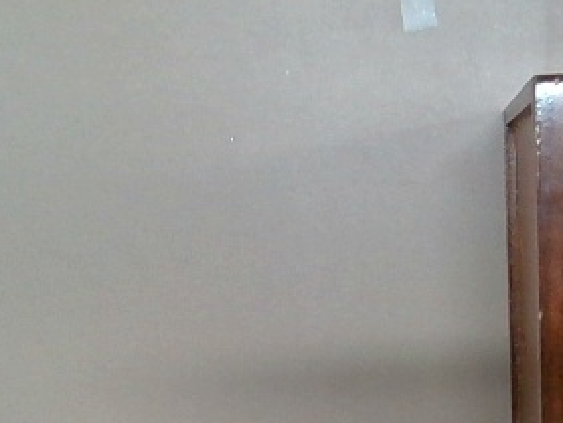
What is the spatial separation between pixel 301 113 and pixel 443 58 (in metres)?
0.111

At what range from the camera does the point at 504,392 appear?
0.558m

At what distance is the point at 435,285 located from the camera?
565 mm

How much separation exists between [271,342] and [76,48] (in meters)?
0.259

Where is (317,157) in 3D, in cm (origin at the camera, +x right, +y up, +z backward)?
(2.8, 3.9, -57.8)

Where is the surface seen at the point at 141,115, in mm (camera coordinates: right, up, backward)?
(-100, 69, -603)

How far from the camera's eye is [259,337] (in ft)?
1.951

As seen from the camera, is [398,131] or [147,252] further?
[147,252]

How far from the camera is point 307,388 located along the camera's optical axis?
1.935 feet

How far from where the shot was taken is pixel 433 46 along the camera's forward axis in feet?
1.829

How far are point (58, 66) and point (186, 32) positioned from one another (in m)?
0.099

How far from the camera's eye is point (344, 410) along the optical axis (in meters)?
0.585

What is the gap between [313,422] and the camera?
1.936 feet

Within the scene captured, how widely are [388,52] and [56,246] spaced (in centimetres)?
29.1

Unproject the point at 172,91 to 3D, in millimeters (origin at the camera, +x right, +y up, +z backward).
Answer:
(-77, 86, -597)

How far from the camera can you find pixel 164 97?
59.9 centimetres

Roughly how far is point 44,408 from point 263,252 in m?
0.219

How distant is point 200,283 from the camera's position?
1.974ft

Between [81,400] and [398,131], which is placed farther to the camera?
[81,400]

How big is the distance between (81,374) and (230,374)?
0.118m

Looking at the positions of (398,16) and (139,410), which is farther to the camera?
(139,410)
